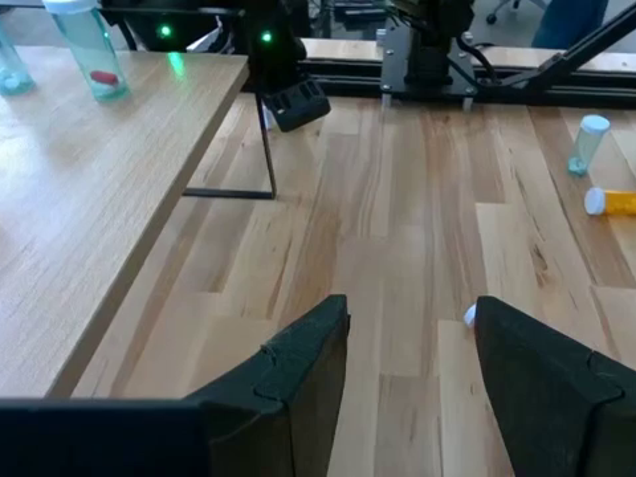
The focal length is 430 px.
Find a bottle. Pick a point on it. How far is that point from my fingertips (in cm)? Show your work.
Where the fingertips would meet: at (420, 317), depth ≈ 11.0 cm
Bottle: at (93, 44), depth ≈ 26.1 cm
Ahead = object depth - fingertip depth = 26.1 - 11.0 = 15.1 cm
Right of the fingertips ≈ -18.6 cm
Down from the fingertips ≈ -14.1 cm
Total distance = √(ahead² + right² + down²) = √(15.1² + (-18.6)² + (-14.1)²) = 27.8 cm
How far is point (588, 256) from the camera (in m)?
0.388
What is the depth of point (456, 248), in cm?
39.3
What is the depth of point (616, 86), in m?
0.582
